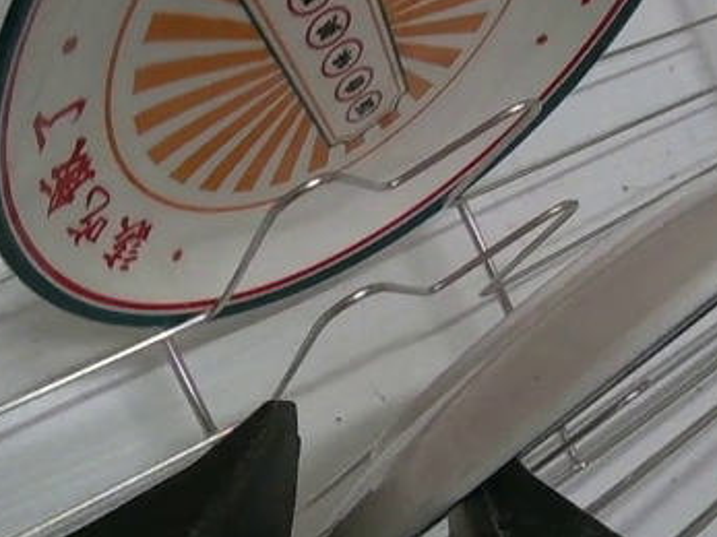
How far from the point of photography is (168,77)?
0.161 metres

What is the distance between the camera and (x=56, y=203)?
163 millimetres

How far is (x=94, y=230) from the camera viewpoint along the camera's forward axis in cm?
17.8

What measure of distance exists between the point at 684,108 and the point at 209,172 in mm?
264

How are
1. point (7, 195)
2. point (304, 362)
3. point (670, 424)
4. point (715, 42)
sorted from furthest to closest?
point (715, 42) > point (670, 424) > point (304, 362) > point (7, 195)

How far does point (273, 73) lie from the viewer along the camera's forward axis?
0.180 metres

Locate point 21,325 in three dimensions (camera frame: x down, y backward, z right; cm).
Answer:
(1.6, -22.7, -9.3)

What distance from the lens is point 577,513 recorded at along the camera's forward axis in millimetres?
90

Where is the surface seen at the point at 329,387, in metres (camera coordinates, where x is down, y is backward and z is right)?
(0.039, -0.265, -0.009)

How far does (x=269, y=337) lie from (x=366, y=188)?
0.185ft

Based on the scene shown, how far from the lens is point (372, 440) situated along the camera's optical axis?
268 mm

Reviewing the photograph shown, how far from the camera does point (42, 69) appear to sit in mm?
133

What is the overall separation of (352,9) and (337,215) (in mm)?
79

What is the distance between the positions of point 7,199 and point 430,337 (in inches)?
6.60

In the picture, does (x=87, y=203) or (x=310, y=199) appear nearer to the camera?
(x=87, y=203)

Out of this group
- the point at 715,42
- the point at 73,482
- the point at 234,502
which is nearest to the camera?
the point at 234,502

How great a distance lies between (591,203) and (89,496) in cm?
22.3

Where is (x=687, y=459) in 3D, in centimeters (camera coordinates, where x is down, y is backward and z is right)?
(8.1, -33.3, 14.0)

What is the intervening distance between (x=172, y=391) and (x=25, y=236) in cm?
9.3

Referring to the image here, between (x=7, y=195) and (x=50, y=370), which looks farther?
(x=50, y=370)

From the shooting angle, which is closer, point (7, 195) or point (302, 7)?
point (7, 195)

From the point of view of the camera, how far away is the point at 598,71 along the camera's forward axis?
35.3cm

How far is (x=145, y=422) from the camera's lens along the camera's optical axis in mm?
236
